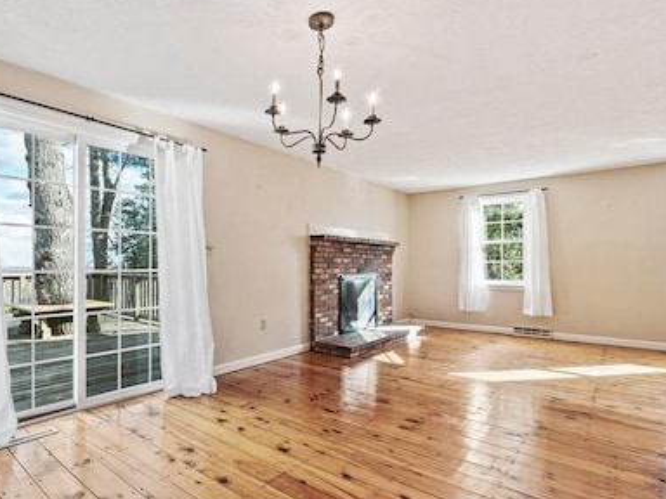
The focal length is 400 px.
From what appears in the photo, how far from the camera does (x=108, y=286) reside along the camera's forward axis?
289cm

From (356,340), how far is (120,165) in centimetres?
343

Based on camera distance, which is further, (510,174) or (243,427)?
(510,174)

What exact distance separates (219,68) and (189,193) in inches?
42.6

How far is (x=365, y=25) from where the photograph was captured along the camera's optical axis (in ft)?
7.70

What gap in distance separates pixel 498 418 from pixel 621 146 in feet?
11.8

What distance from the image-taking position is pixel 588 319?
628cm

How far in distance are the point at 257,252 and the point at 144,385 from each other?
1.78m

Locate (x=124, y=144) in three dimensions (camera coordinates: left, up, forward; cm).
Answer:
(172, 85, 303)

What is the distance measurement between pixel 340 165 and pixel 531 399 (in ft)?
11.0

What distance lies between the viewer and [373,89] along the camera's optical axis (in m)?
3.19

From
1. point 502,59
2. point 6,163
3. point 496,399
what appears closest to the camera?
point 6,163

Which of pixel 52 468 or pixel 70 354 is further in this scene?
pixel 70 354

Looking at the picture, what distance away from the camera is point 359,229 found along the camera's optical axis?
627 centimetres

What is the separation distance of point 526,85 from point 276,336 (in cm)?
319

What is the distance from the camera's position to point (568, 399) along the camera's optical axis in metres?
3.60

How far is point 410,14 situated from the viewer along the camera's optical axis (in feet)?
7.55

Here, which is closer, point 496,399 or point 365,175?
point 496,399

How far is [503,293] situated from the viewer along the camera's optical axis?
22.6ft

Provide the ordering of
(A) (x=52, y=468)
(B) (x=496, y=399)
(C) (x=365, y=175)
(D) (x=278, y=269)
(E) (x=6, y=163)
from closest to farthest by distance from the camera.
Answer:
1. (A) (x=52, y=468)
2. (E) (x=6, y=163)
3. (B) (x=496, y=399)
4. (D) (x=278, y=269)
5. (C) (x=365, y=175)

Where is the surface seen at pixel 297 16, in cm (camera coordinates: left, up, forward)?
(22, 122, 219)

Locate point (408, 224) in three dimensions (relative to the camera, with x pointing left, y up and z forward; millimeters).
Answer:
(-1230, 417, 7774)

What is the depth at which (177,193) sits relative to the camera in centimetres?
323
